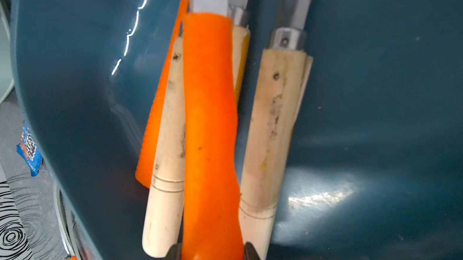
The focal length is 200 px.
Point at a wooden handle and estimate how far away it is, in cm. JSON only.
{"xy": [284, 65], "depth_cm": 8.9}
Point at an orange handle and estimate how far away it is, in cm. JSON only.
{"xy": [211, 251], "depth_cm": 7.6}
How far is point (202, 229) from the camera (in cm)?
7.6
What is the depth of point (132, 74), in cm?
16.9
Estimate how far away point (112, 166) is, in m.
0.16
